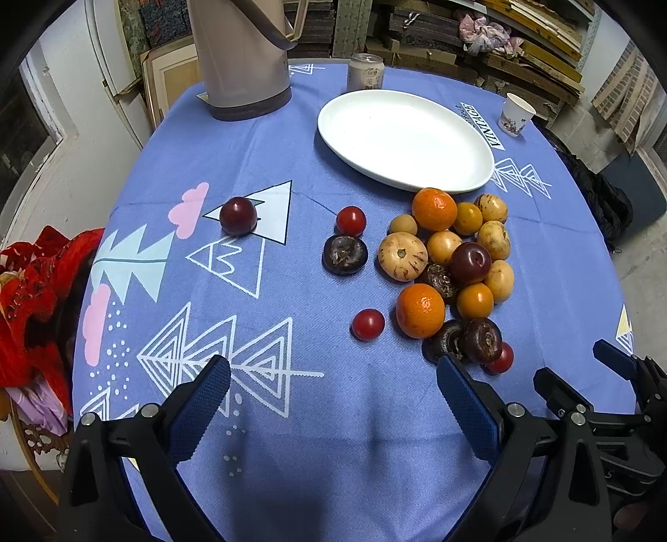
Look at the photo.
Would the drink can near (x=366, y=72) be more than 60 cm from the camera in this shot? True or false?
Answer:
False.
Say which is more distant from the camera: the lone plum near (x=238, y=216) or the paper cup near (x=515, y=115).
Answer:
The paper cup.
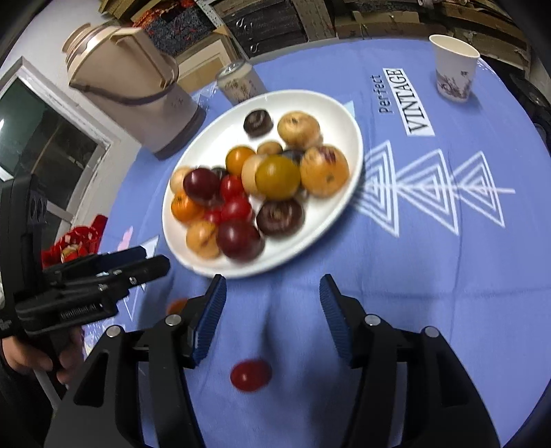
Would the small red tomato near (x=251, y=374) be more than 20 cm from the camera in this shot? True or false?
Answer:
False.
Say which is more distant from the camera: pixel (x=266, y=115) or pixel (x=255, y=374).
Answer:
Pixel (x=266, y=115).
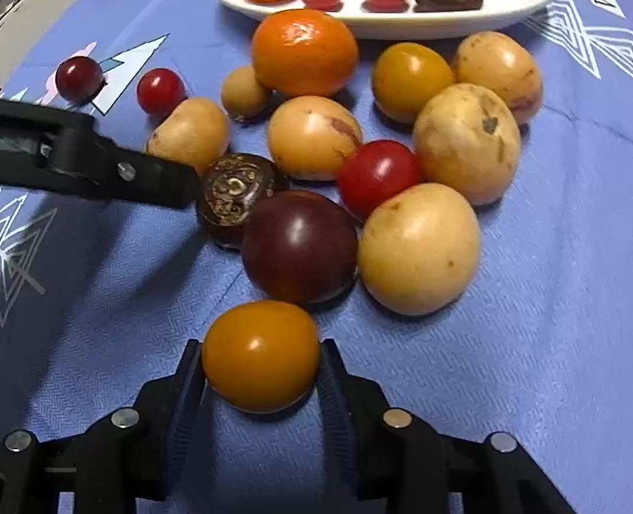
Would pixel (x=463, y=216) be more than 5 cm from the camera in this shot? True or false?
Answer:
True.
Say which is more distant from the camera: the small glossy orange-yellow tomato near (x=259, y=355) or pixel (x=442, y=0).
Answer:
Pixel (x=442, y=0).
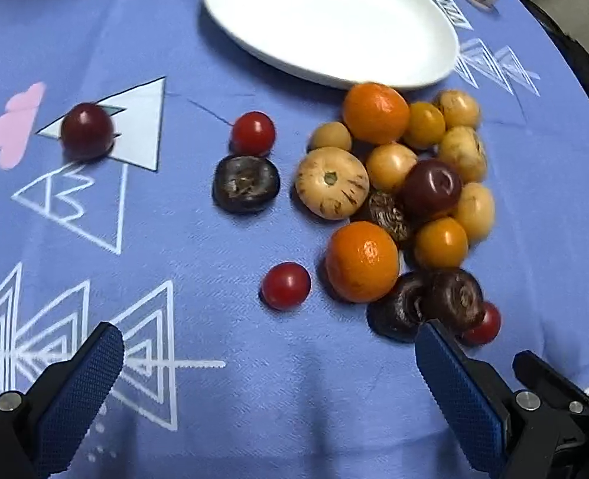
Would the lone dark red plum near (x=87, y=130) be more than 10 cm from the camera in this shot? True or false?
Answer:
True.
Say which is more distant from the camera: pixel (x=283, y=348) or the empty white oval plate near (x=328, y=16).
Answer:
The empty white oval plate near (x=328, y=16).
